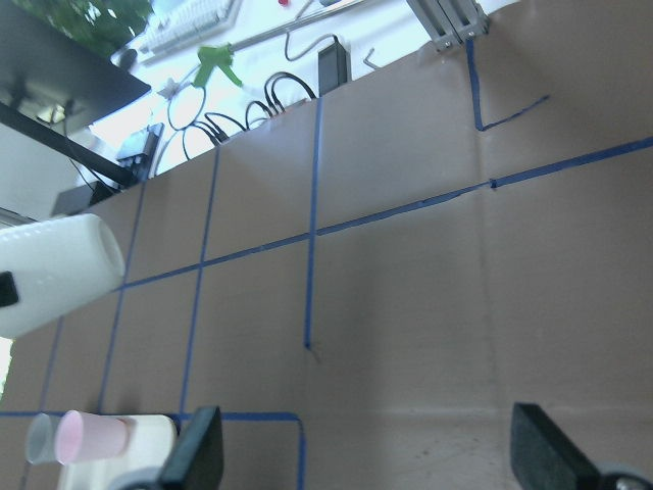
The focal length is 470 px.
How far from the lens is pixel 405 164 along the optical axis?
0.603m

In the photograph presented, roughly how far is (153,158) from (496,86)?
869 mm

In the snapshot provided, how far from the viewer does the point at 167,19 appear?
53.88 inches

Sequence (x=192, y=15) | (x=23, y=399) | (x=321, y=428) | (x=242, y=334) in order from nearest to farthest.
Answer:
(x=321, y=428) → (x=242, y=334) → (x=23, y=399) → (x=192, y=15)

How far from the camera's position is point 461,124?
0.571 m

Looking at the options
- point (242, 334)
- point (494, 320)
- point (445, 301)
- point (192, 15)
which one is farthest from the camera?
point (192, 15)

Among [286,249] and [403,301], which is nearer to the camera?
[403,301]

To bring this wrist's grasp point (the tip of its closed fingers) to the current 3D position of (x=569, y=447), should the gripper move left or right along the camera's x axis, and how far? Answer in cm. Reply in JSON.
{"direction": "right", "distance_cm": 4.8}

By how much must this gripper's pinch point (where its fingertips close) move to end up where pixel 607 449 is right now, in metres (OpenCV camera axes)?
(0.214, 0.108, 0.222)

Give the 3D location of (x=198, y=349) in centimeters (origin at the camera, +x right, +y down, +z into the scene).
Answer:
(-20.1, 16.2, 73.4)

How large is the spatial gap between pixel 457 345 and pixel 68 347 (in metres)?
0.854

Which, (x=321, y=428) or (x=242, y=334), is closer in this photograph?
(x=321, y=428)

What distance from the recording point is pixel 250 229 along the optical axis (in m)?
0.752

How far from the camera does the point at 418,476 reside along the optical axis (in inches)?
18.38

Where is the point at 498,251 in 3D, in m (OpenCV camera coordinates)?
(0.176, 0.007, 0.491)

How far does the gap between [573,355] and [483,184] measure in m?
0.203

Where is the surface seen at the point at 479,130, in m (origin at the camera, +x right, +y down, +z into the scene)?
(0.175, -0.134, 0.553)

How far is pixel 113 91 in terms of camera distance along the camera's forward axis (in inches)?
39.70

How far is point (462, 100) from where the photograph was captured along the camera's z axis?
581 millimetres

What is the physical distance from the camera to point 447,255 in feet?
1.724

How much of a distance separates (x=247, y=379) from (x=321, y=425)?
0.471 feet

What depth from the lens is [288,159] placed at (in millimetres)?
750

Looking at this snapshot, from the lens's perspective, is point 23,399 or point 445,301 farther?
point 23,399

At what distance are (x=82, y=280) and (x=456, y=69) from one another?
49.1 centimetres

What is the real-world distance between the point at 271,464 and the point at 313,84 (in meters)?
0.645

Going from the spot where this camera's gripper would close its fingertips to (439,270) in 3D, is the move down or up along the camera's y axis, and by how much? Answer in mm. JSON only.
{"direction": "up", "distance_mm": 30}

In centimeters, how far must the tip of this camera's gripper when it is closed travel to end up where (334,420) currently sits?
41.2
